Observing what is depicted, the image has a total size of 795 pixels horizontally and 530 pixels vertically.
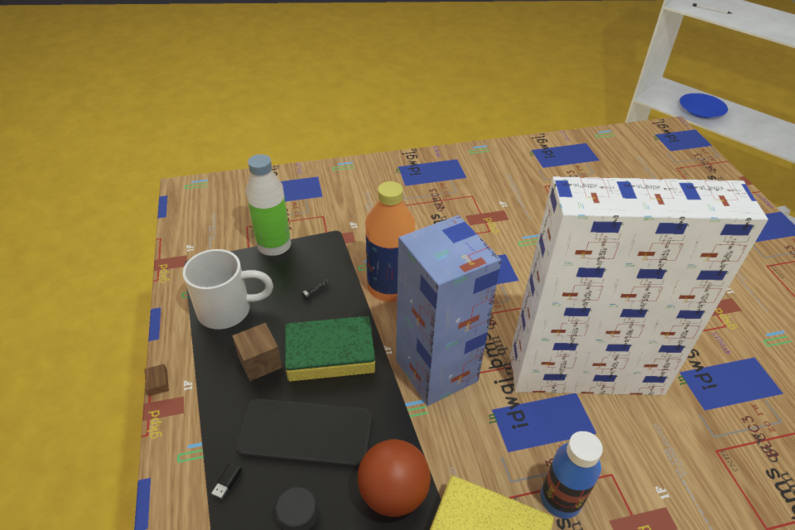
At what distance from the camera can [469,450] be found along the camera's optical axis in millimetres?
679

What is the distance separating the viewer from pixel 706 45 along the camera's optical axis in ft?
9.909

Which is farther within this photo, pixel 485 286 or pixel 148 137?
pixel 148 137

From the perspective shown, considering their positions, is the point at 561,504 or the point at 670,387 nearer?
the point at 561,504

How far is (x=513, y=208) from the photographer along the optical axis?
979 mm

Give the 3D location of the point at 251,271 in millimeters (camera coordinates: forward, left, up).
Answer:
(775, 187, -8)

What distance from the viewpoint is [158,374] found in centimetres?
72.7

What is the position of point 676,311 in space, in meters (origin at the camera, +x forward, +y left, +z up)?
(0.624, -0.288, -0.048)

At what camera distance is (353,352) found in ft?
2.415

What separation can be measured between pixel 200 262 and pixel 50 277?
1.320 m

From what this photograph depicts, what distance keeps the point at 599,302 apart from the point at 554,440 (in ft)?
0.588

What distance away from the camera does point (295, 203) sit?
0.981 m

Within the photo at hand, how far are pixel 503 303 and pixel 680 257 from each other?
0.974ft

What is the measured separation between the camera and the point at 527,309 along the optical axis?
2.204 feet

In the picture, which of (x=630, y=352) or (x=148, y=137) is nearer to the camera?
(x=630, y=352)

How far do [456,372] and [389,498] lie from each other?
17.3 centimetres

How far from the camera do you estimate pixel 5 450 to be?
1442 millimetres
